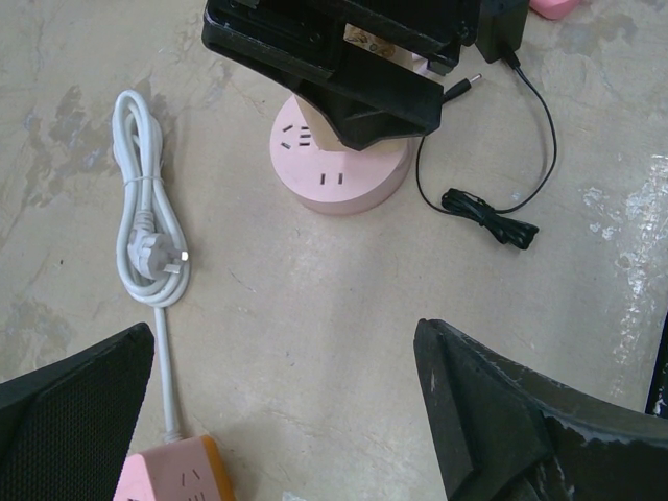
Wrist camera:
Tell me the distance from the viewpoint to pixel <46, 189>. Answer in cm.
I'd estimate 41.3cm.

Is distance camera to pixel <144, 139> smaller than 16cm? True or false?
false

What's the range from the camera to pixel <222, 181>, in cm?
The camera is 36.5cm from pixel <222, 181>.

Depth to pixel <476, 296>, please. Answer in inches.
Roughly 11.7in from the viewpoint.

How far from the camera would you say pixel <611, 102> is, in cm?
30.4cm from the camera.

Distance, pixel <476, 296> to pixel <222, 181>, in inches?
It's about 8.5in.

